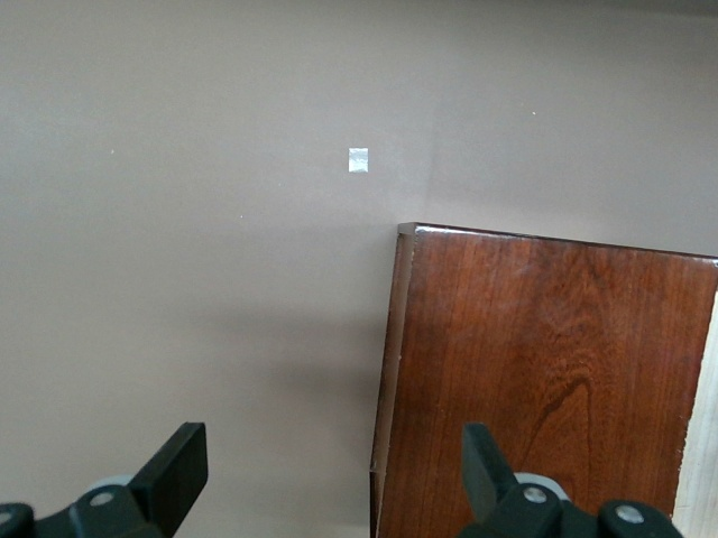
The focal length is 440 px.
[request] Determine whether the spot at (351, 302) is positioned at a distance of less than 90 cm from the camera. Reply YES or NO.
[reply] YES
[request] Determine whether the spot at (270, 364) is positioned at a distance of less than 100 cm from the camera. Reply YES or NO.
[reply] YES
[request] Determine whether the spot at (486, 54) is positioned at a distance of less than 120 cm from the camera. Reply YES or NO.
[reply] YES
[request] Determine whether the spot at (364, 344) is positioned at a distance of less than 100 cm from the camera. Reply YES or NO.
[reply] YES
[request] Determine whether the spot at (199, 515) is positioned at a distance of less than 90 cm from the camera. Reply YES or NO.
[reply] YES
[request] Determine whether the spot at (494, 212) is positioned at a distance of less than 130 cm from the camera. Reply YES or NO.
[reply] YES
